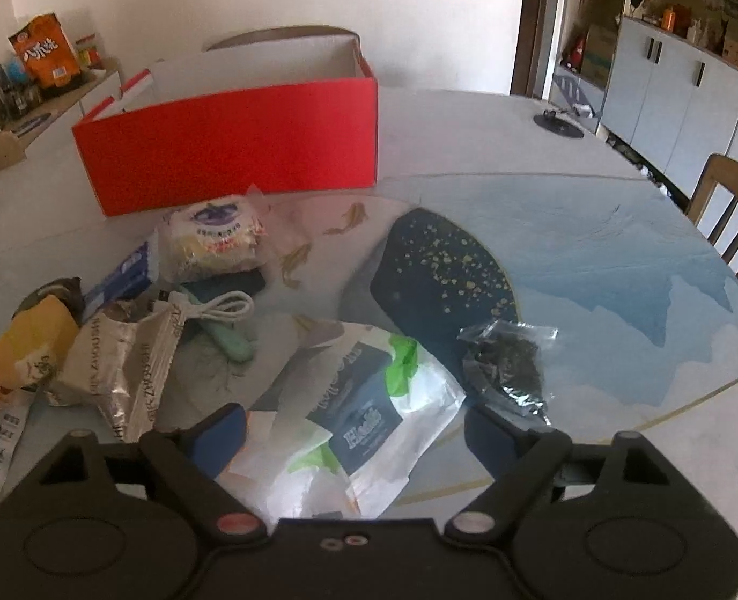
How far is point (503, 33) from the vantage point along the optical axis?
106.2cm

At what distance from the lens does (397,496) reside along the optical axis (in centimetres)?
17.9

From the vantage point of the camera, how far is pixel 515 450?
93 mm

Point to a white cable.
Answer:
[221, 308]

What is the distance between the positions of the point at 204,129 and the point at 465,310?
254mm

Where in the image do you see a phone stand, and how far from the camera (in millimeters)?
[559, 121], 529 millimeters

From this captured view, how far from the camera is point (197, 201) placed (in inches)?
13.79

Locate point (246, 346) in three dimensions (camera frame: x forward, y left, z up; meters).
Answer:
(0.233, 0.074, -0.028)

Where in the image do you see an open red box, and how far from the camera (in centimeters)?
(232, 137), 30.5 centimeters

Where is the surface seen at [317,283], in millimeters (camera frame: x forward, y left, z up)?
(280, 36, 12)

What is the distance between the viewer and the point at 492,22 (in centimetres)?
103.0

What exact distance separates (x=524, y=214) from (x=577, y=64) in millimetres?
2765

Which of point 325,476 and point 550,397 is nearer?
point 325,476

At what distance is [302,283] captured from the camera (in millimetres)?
279

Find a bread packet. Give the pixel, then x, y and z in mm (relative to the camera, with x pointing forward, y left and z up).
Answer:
[211,239], at (253, 106, 42)

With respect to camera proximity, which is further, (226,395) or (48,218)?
(48,218)

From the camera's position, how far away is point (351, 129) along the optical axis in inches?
12.41

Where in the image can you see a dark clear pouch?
(511,367)

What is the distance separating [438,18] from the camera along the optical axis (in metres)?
1.012

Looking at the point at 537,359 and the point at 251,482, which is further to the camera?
the point at 537,359

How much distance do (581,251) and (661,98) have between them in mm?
2213

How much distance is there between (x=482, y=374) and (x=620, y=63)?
264.7 centimetres
